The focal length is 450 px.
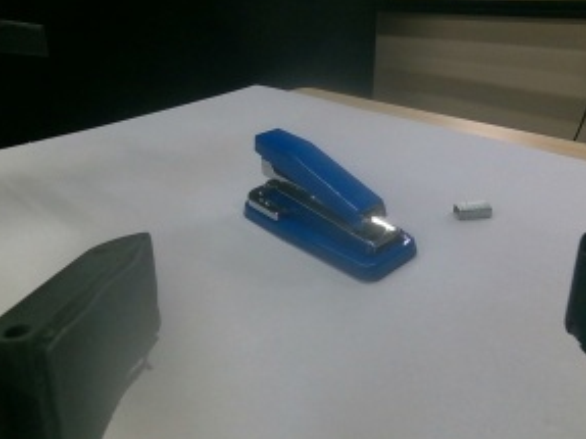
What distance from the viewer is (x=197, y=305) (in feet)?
0.844

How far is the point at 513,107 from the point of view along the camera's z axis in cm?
140.1

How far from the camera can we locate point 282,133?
326 mm

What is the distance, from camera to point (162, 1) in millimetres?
878

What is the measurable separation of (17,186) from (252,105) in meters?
0.305

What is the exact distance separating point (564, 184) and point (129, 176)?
0.382 meters

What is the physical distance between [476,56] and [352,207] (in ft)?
4.537

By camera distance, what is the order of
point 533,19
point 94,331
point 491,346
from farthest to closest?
point 533,19 → point 491,346 → point 94,331

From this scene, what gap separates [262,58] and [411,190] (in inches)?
31.73

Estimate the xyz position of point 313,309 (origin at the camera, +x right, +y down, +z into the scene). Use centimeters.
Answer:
(1.2, 4.9, 24.5)

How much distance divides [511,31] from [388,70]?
17.72 inches

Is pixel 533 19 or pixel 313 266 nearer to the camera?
pixel 313 266

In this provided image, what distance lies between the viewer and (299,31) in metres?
1.118

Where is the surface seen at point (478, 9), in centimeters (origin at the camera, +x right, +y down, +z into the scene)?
(58.3, -66.0, 135.2)

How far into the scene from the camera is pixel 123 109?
892 millimetres

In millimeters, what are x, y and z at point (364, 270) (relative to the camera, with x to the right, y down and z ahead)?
(42, 30, 259)

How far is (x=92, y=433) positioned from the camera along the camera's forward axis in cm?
6.7

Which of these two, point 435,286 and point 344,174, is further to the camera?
point 344,174

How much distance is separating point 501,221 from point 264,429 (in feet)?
0.713

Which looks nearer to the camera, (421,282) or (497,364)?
(497,364)

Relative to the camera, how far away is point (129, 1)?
841mm

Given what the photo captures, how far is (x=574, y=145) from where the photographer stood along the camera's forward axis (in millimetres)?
459

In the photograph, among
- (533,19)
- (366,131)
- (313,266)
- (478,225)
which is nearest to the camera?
(313,266)
